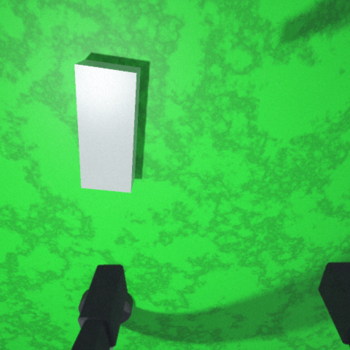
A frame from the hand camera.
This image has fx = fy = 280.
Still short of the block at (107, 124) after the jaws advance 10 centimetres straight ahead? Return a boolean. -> true
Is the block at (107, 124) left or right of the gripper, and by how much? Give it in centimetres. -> About 10 centimetres to the left.
